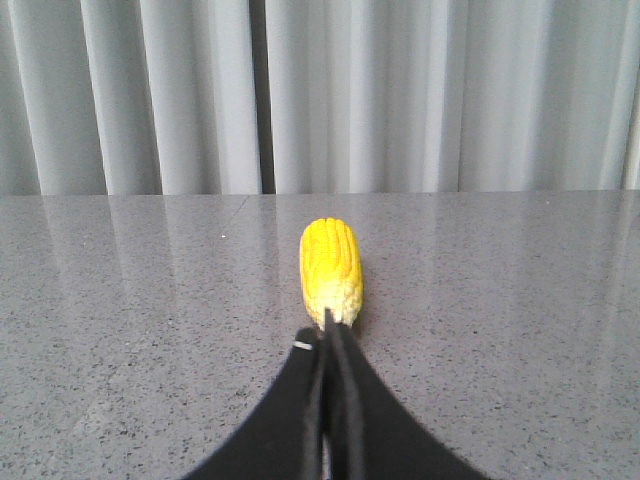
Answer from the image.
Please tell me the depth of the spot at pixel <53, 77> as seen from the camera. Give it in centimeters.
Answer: The spot at pixel <53, 77> sits about 72 cm away.
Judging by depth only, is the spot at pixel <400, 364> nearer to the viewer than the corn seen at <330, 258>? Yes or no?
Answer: yes
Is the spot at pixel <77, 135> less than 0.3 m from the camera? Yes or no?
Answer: no
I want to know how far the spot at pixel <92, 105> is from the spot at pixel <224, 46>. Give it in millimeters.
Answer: Roughly 226 mm in a straight line.
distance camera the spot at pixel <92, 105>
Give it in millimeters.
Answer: Estimated at 748 mm.
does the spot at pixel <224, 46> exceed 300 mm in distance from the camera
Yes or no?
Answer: yes
